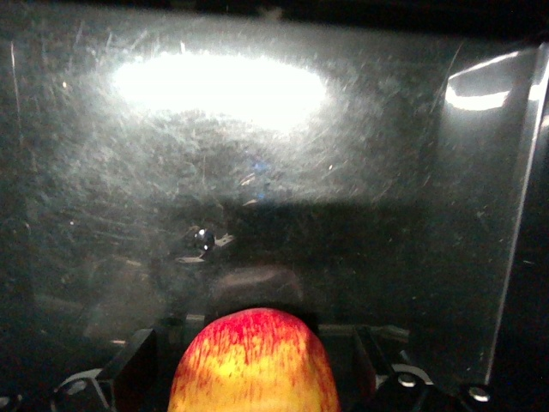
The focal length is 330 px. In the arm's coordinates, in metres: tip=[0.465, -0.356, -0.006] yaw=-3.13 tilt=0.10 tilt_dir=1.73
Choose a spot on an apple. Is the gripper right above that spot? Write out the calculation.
Apple: at (254, 364)
Going straight down, the gripper lands at: (256, 334)
Error right in the image ≈ 0.002 m
Error up in the image ≈ 0.019 m (measured parallel to the ground, though from here the point appears below the landing spot)
Image right, in the arm's axes = (cos(yaw), sin(yaw)) = (cos(-3.13), sin(-3.13)) = (-1.000, -0.012)
Image up, in the arm's axes = (-sin(yaw), cos(yaw)) = (0.012, -1.000)
Move = error right * image right + error up * image up = 0.002 * (-1.000, -0.012) + 0.019 * (0.012, -1.000) = (-0.002, -0.019) m
Target = tip + move = (0.465, -0.356) + (-0.002, -0.019) = (0.463, -0.375) m
Length of the move = sqrt((-0.002)^2 + (-0.019)^2) = 0.019 m
Lined up (within 0.02 m)? 0.019 < 0.02, so yes
